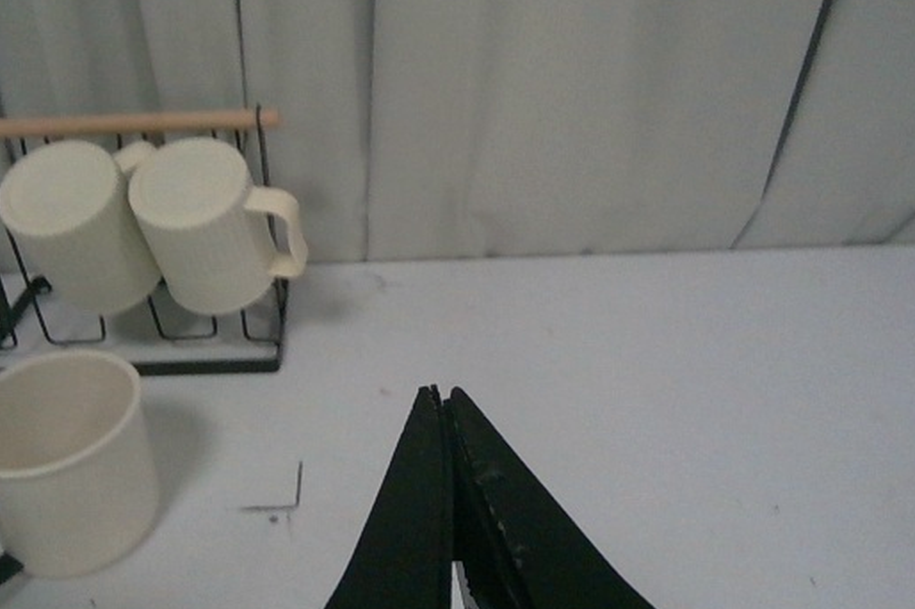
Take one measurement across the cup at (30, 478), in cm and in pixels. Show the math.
Actual size ≈ 11.1 cm
Opposite edges: (7, 371), (53, 578)
Apparent size = √((53 - 7)² + (578 - 371)²) = 212 px
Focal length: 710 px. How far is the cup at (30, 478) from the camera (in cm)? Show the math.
Depth = focal length · actual size / apparent size = 710 · 11.1 / 212 = 37.2 cm
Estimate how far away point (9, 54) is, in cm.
53.7
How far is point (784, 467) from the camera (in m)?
0.430
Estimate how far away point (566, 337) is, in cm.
54.5
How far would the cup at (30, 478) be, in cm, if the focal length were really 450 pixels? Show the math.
Depth = focal length · actual size / apparent size = 450 · 11.1 / 212 = 23.6 cm
